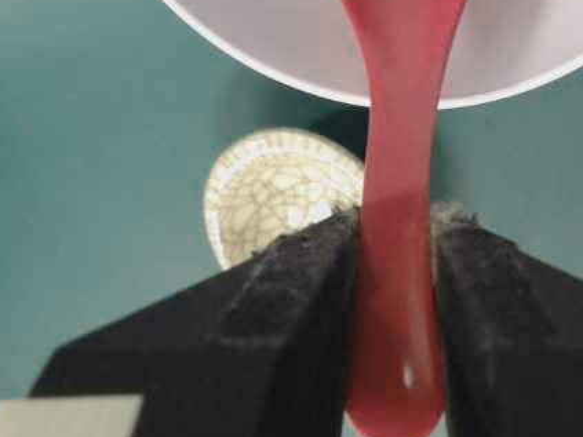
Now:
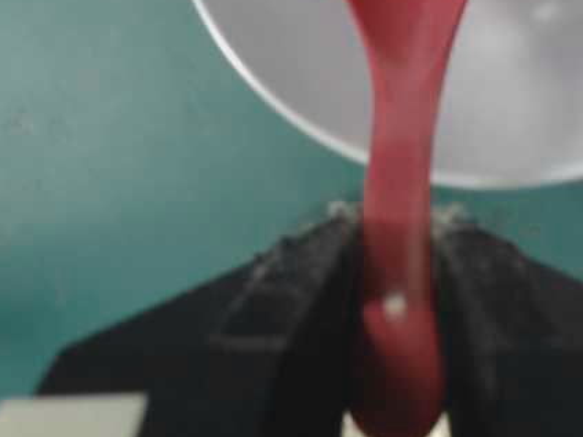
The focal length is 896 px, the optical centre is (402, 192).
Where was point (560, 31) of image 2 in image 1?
out of view
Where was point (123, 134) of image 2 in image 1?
out of view
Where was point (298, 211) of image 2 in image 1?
hidden
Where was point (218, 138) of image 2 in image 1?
out of view
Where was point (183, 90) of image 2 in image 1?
out of view
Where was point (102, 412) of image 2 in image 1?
on the gripper
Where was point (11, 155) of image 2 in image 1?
out of view
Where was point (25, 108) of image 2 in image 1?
out of view
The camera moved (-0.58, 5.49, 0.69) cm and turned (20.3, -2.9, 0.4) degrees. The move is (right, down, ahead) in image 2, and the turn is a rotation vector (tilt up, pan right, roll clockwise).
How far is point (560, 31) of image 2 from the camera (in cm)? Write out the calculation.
Match in image 1: out of view, so can't triangulate
Estimated depth ≈ 23.8 cm
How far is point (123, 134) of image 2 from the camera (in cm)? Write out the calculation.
Match in image 1: out of view, so can't triangulate
Estimated depth ≈ 30.0 cm
